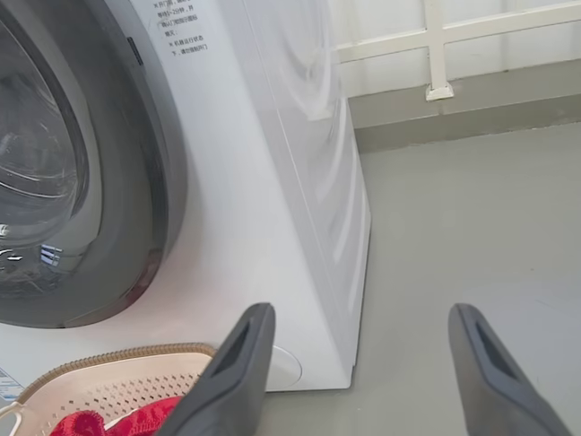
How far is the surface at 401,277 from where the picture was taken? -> 692 mm
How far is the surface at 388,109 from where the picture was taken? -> 1051 mm
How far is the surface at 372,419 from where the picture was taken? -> 502 mm
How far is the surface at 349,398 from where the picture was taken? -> 535 mm
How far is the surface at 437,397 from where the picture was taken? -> 498 mm
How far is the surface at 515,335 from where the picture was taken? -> 534 mm
